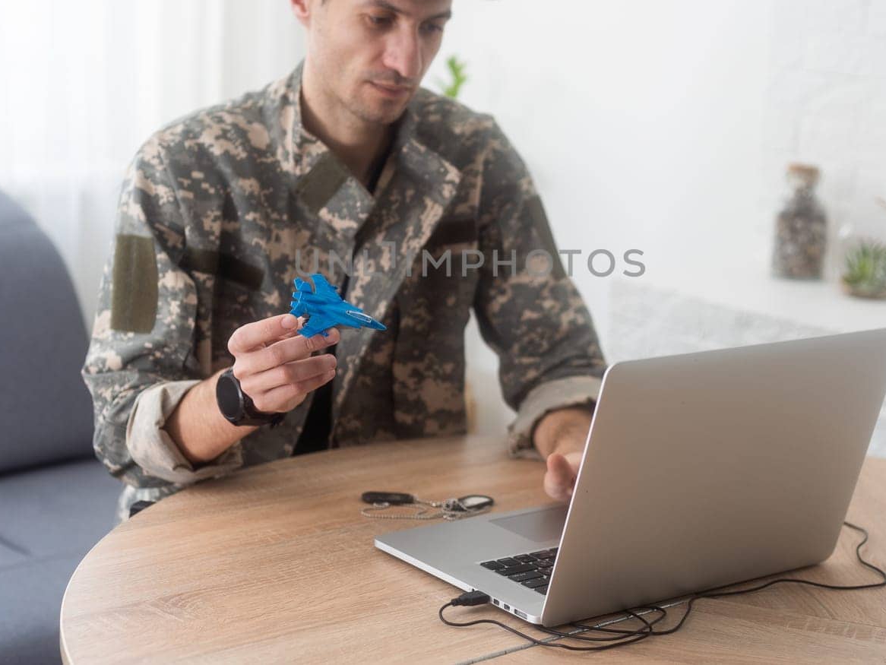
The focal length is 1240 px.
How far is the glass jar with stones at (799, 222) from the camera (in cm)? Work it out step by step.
Edges: (809, 164), (797, 281)
Actual size ≈ 24.4 cm
Size in pixels = √((809 − 797)² + (281 − 164)²) = 118 px
Depth = focal length × actual size ÷ size in pixels = 1240 × 24.4 ÷ 118 = 256.4 cm
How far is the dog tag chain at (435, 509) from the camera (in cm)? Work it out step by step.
Edges: (359, 502), (492, 506)
Actual size ≈ 15.0 cm
Size in pixels = √((492 − 359)² + (506 − 502)²) = 133 px
Depth = focal length × actual size ÷ size in pixels = 1240 × 15.0 ÷ 133 = 139.8 cm
